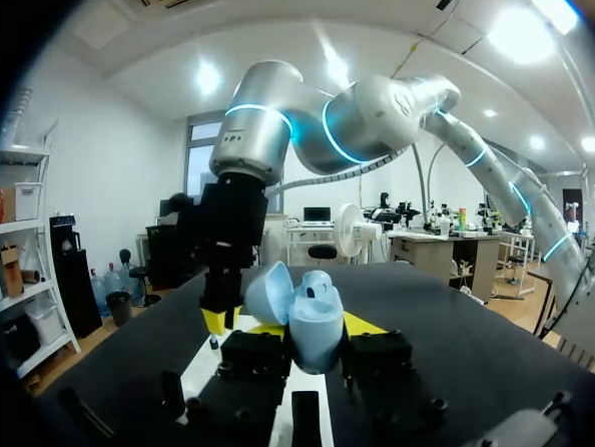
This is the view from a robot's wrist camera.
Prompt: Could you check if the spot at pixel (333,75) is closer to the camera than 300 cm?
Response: yes

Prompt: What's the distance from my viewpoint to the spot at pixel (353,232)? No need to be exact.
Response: 121 cm

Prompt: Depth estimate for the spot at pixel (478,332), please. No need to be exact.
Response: 19 cm

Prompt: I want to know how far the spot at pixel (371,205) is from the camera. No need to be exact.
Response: 270 cm

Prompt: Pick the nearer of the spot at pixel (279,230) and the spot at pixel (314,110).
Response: the spot at pixel (314,110)

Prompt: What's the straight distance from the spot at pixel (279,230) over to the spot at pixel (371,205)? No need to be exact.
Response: 125 cm

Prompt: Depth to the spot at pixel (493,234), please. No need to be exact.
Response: 124 cm

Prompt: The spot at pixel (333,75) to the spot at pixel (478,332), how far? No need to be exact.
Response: 257 cm

